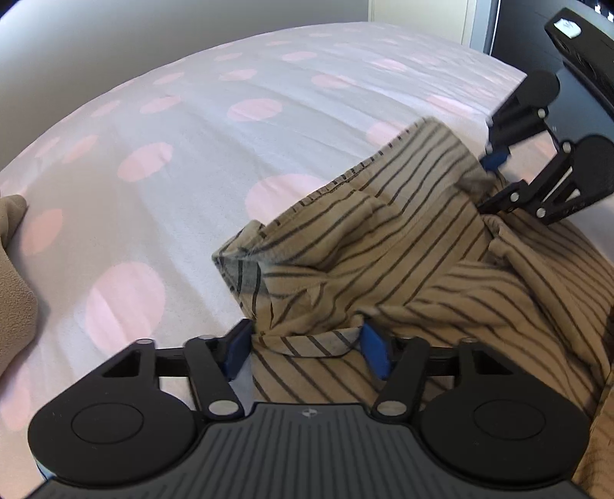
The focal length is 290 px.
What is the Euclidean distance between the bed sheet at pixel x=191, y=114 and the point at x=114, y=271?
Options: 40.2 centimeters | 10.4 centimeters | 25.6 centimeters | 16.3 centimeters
25.6 centimeters
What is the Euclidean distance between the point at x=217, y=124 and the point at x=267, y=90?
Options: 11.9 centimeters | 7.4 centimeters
11.9 centimeters
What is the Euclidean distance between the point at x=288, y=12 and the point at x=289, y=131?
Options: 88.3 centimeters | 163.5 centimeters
163.5 centimeters
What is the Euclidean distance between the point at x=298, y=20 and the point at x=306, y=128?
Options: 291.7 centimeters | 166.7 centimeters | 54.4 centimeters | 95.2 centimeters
166.7 centimeters
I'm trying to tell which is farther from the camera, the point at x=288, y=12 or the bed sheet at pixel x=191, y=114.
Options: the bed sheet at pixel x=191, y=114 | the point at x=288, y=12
the point at x=288, y=12
